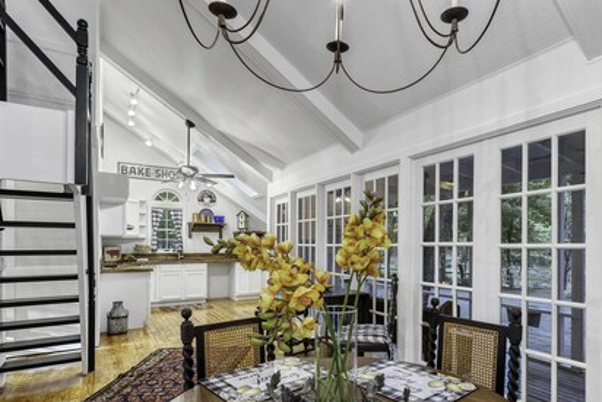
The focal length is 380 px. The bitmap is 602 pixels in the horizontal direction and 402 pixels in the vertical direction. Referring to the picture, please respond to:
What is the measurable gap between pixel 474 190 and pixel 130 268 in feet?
14.7

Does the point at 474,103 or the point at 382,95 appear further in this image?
the point at 382,95

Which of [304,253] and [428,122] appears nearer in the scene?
[428,122]

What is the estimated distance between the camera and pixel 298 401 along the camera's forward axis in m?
1.13

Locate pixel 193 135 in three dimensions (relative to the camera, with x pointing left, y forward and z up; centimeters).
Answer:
(183, 703, 110)

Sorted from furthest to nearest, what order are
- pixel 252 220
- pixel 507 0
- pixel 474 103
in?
pixel 252 220 → pixel 474 103 → pixel 507 0

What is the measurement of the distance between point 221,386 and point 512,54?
2358mm

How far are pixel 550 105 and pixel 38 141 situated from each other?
2.86m

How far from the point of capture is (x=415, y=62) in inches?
107

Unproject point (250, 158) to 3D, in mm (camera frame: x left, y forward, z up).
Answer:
(713, 5826, 594)

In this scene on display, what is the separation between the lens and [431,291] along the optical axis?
9.35 feet

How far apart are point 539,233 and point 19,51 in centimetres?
473

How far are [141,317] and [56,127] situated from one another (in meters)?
3.54

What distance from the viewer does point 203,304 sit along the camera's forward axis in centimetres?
713

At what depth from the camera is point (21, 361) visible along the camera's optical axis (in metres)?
3.41

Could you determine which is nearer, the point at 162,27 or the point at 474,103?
the point at 474,103

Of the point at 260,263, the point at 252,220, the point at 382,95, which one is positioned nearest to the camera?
the point at 260,263

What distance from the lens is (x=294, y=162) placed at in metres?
5.12

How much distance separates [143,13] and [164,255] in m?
4.35

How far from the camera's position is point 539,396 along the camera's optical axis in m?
2.05

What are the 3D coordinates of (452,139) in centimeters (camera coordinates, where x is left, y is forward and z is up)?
(-108, 266, 42)

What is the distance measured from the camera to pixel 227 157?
6.80 metres

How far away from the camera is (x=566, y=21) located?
1.84 m
